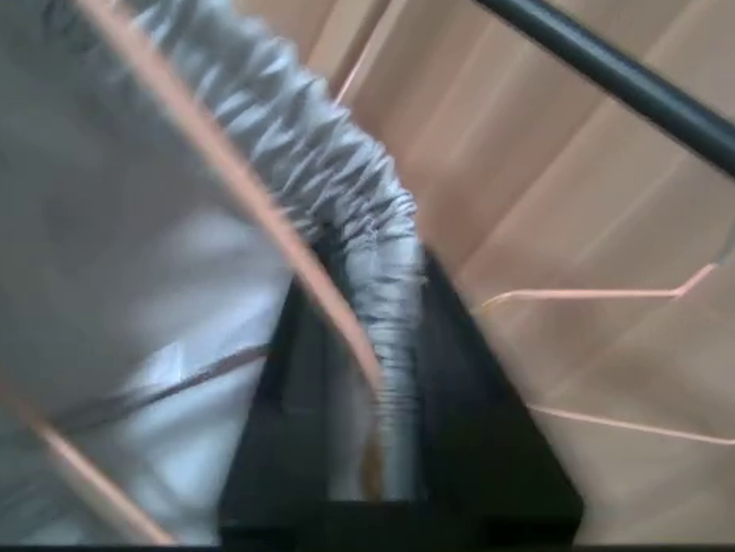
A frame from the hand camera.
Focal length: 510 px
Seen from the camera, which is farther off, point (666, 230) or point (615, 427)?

Point (615, 427)

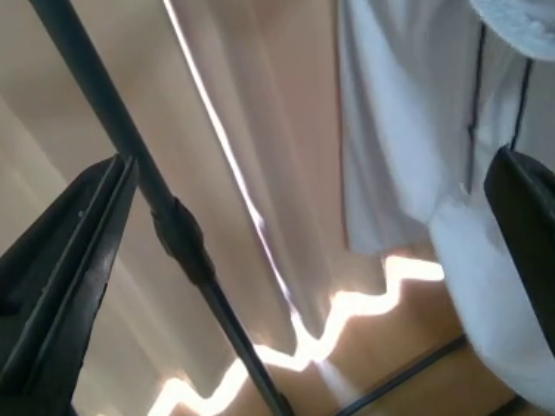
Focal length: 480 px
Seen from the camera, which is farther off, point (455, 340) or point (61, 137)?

Point (455, 340)

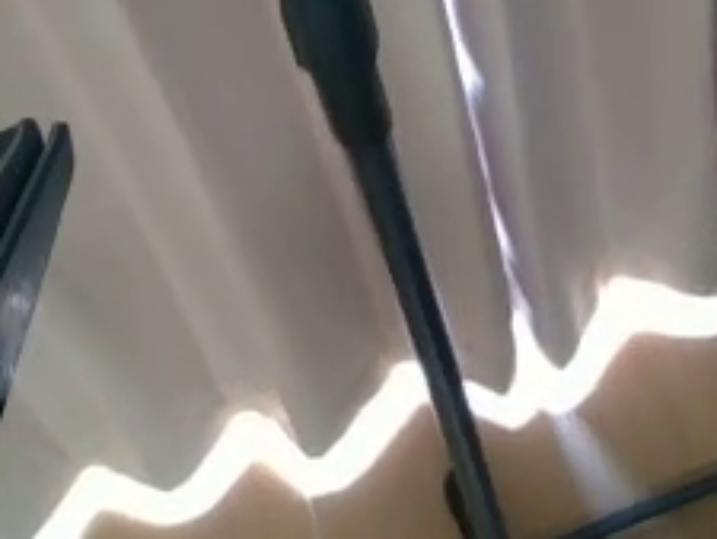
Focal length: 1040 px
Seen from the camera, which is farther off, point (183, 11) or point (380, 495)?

Point (380, 495)

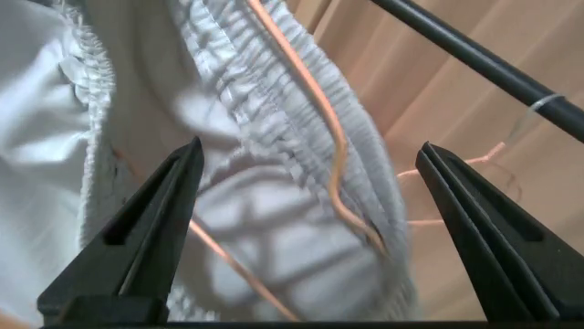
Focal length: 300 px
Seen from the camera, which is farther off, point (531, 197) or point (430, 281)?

Point (430, 281)

